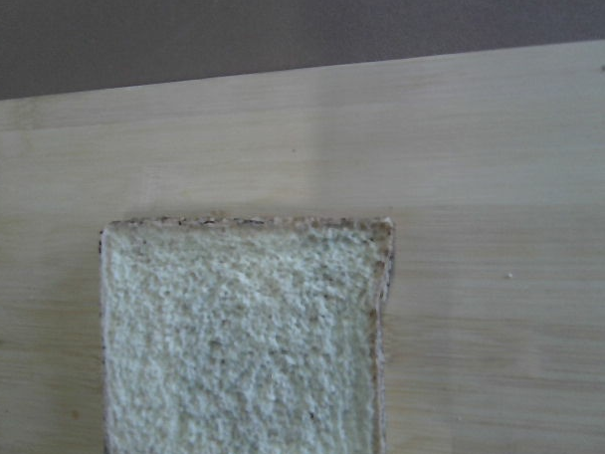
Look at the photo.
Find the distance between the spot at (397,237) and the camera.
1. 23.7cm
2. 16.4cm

2

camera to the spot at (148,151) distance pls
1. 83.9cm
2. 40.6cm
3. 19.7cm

3

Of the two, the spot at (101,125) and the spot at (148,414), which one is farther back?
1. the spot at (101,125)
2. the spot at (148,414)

1

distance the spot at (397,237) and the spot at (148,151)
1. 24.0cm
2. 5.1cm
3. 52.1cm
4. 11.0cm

4

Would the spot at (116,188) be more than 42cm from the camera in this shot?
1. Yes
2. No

2

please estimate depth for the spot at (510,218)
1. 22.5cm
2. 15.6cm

2

